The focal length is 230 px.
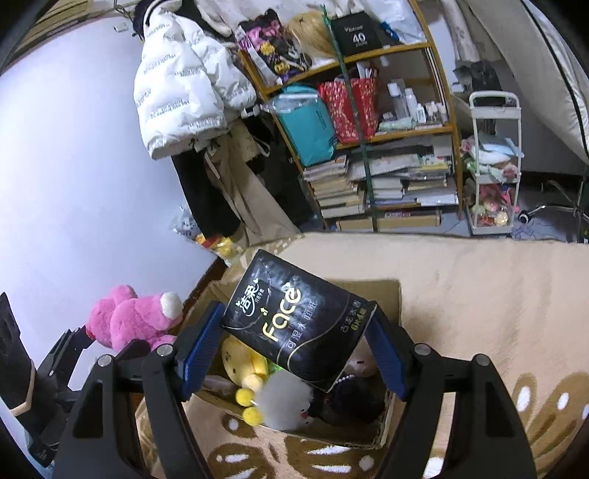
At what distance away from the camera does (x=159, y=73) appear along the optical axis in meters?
0.489

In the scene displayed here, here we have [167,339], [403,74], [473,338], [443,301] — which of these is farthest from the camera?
[403,74]

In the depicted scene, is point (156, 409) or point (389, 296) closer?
point (156, 409)

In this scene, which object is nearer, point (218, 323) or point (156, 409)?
point (156, 409)

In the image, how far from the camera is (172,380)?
0.202 feet

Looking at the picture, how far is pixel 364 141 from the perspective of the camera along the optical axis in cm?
71.0

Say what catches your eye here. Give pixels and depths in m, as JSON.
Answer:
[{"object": "black tissue pack", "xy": [295, 324], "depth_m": 0.095}, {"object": "cardboard box", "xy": [390, 295], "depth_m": 0.197}]

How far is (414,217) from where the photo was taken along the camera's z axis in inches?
35.87

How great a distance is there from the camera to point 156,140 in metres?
0.550

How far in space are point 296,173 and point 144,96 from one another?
75.8 centimetres

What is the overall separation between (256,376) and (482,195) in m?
1.038

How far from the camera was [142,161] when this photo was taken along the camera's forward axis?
900mm

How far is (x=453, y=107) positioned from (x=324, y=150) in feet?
1.776

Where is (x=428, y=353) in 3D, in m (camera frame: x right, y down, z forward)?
(0.052, 0.042, 0.068)

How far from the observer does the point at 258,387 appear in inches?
7.87

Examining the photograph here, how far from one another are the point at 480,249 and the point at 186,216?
114.1cm

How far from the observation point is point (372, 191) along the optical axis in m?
0.793

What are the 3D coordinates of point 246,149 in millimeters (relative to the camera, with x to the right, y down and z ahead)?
(-206, -419, 926)
